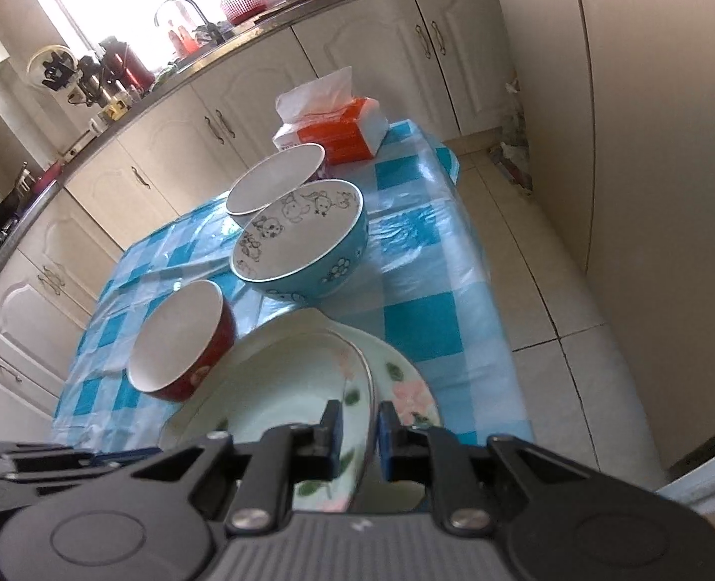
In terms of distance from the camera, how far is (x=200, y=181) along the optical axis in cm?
126.2

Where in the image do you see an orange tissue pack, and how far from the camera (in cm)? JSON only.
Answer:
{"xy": [334, 122], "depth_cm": 39.7}

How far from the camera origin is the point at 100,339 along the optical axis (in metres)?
0.420

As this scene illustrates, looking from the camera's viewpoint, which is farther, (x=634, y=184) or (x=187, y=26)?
(x=187, y=26)

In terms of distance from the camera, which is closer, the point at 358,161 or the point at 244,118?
the point at 358,161

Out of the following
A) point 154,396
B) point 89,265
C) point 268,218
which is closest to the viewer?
point 154,396

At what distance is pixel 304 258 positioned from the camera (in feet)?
1.045

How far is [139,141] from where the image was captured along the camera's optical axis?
43.25 inches

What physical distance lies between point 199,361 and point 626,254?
2.158ft

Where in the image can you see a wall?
[664, 122]

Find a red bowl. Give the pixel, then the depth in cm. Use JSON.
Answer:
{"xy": [184, 342], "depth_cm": 29.8}

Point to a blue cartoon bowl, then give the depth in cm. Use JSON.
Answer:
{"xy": [304, 242], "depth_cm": 32.4}

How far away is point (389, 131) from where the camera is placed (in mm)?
460

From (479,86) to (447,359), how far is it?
1.155m

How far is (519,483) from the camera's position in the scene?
6.1 cm

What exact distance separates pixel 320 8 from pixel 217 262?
0.924 meters

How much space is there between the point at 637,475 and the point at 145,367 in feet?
2.548

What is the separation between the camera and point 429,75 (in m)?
1.033

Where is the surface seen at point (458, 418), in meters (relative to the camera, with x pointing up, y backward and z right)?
(-0.070, -0.193, 0.056)

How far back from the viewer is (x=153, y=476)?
0.064m

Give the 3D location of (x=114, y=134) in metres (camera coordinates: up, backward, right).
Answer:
(0.585, -1.059, -0.875)
